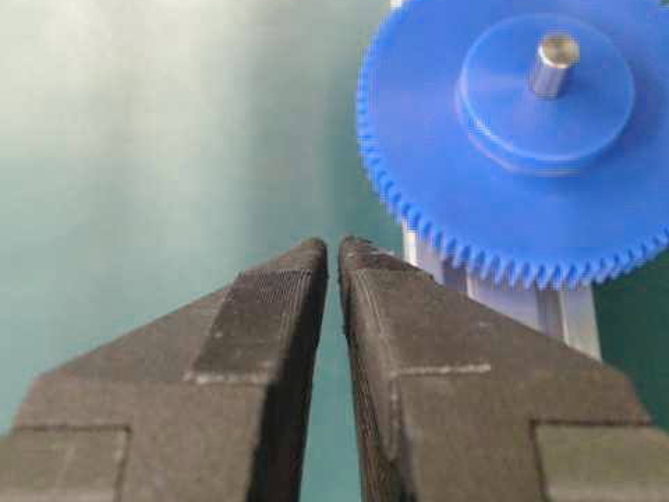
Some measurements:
### Range to the point at (x=346, y=432)?
30.2cm.

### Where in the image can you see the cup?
Not in the image.

